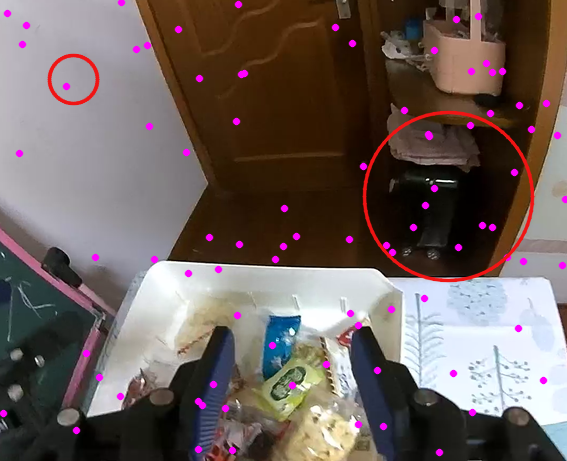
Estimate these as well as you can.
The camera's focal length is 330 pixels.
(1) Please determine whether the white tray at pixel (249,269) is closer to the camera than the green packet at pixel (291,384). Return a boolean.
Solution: False
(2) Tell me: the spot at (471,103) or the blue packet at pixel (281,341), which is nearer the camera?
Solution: The blue packet at pixel (281,341).
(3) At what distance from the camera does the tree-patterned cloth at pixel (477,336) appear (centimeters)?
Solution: 32.8cm.
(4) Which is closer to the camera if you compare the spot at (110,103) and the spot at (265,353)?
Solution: The spot at (265,353).
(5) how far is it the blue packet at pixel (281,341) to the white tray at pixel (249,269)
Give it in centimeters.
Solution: 9.0cm.
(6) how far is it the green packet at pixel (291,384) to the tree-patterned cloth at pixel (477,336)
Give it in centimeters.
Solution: 23.1cm.
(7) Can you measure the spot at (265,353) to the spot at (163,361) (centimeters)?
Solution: 13.7cm.
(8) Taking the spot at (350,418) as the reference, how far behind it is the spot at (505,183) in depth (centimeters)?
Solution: 41.8cm.
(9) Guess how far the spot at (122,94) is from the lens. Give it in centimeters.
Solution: 105.0cm.
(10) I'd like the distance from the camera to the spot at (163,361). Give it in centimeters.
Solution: 35.8cm.
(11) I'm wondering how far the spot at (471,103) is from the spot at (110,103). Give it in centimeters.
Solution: 113.3cm.
